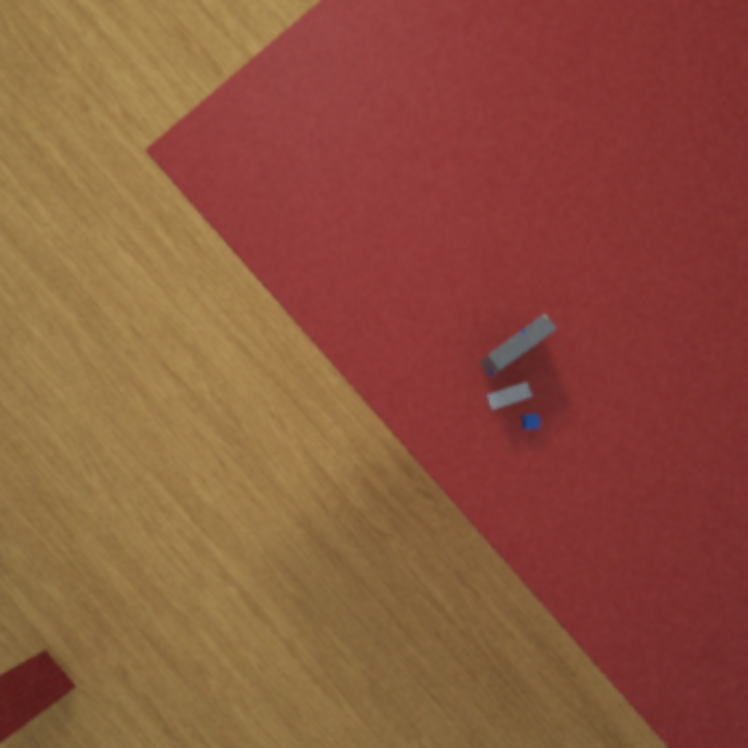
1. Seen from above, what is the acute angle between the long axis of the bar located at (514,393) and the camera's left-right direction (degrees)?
About 19 deg.
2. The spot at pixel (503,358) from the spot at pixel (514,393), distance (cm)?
About 8.6 cm.
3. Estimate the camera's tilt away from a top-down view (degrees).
About 8 deg.
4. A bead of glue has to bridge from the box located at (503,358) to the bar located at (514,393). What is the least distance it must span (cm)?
About 2.4 cm.
